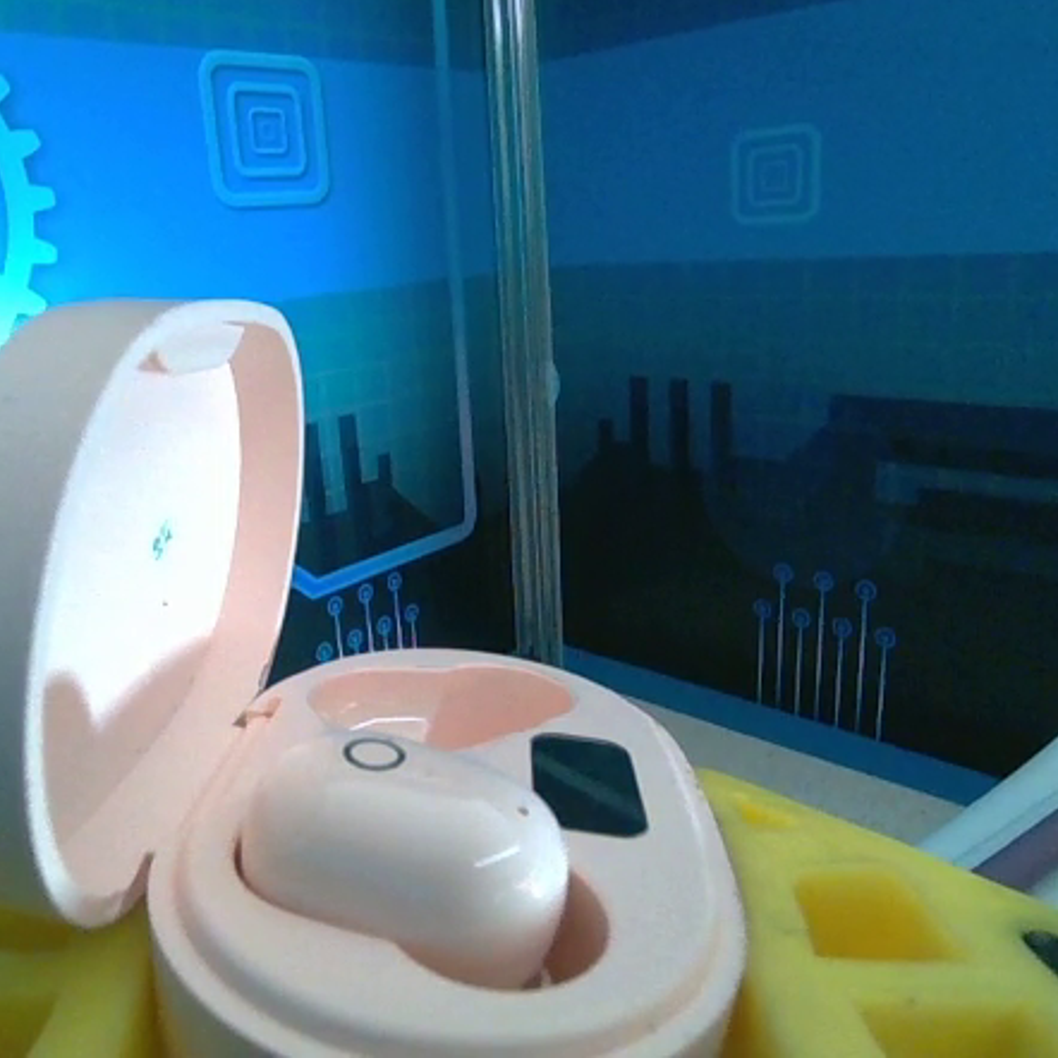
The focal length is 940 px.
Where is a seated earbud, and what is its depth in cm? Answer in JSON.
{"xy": [396, 841], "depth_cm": 5.8}
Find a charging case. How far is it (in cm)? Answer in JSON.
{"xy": [82, 724], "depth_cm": 6.5}
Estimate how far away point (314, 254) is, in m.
0.787
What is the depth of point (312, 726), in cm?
8.1
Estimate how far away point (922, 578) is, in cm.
74.9
